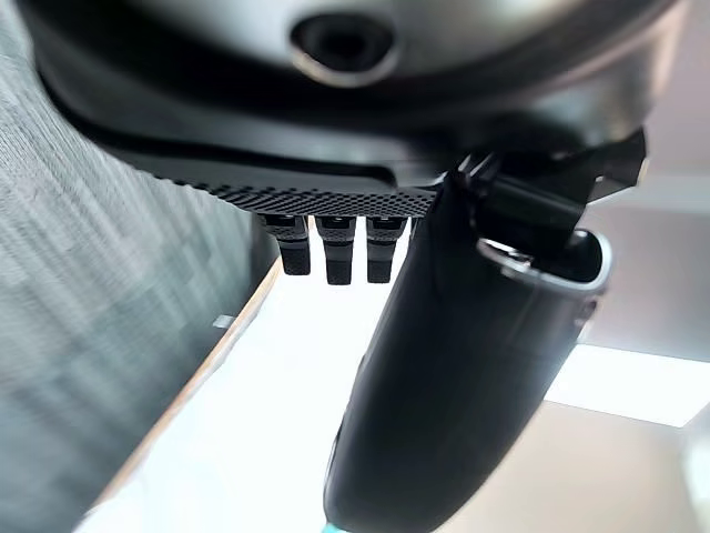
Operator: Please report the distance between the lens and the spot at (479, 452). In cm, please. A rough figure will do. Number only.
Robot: 6
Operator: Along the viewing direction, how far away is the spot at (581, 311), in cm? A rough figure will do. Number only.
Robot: 6
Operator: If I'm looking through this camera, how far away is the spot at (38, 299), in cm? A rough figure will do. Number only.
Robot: 70
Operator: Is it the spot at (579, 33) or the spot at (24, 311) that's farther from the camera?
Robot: spot at (24, 311)
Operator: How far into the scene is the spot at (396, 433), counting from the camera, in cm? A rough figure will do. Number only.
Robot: 7
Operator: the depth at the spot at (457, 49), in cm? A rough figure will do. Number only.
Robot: 4
